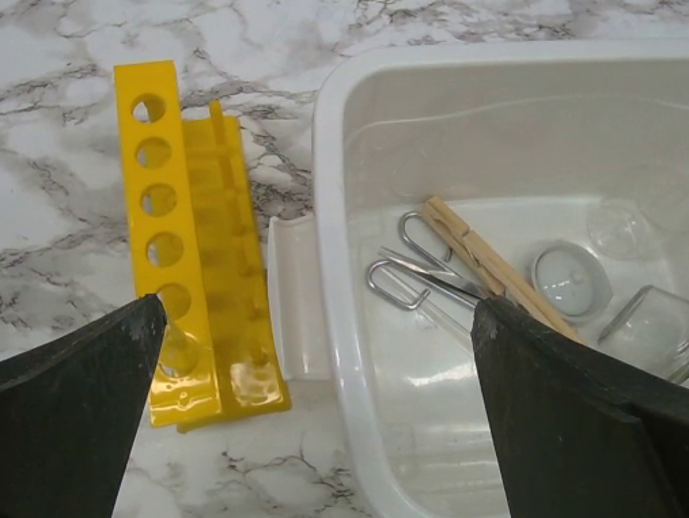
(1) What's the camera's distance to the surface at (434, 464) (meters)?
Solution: 0.38 m
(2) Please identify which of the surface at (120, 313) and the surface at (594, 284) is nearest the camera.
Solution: the surface at (120, 313)
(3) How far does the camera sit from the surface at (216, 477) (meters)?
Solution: 0.36 m
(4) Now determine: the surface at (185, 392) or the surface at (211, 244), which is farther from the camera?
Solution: the surface at (211, 244)
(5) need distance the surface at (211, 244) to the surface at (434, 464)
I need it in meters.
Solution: 0.23 m
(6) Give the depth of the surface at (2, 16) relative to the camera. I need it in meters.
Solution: 0.44 m
